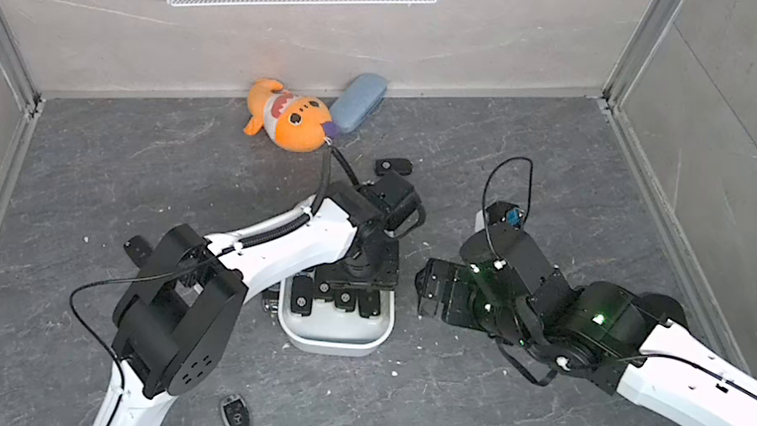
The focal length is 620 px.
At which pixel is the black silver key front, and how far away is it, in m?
(236, 412), 0.834 m
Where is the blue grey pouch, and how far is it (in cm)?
(361, 94), 120.1 cm
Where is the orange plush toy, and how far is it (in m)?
(299, 123), 1.072 m
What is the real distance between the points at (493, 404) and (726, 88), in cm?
63.8
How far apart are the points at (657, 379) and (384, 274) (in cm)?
39.1
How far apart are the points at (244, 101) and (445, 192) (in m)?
0.416
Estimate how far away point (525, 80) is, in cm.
124.6
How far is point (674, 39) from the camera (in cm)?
110.2
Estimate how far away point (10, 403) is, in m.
0.857
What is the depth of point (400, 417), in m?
0.843
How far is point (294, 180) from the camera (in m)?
1.109
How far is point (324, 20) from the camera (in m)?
1.134
